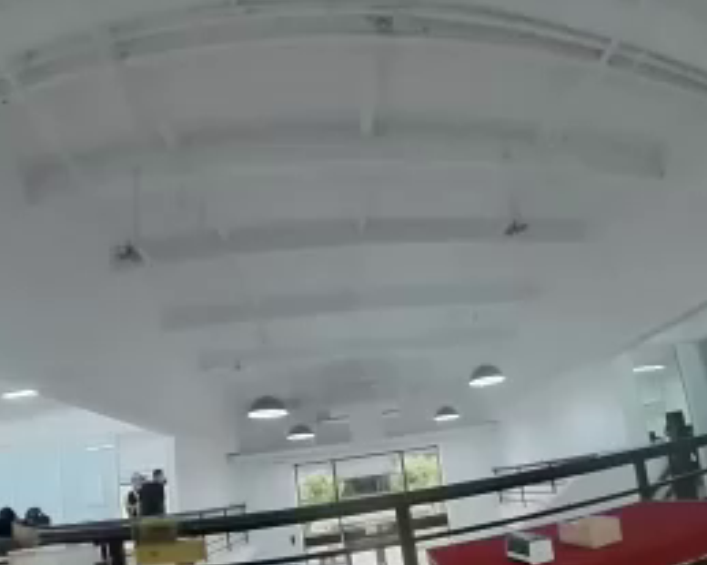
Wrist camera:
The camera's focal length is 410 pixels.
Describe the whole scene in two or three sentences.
The camera looks up into a spacious white hall with a beamed ceiling and several dome-shaped hanging lamps. A dark railing crosses the lower part of the view, with a table holding a couple of box-like items at the right and people at the left. Large windows at the far end show greenery outside.

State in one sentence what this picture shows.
It shows the inside of a large white room with a high ceiling, hanging lamps, a dark railing and part of a table with boxes on it.

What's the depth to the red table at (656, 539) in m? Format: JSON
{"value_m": 0.88}

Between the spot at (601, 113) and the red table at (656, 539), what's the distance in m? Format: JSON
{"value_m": 3.36}

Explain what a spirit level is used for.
A spirit level is used to check whether a surface is perfectly horizontal or vertical.

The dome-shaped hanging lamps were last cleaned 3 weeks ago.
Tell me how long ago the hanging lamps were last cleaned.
3 weeks ago

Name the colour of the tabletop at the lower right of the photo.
Red

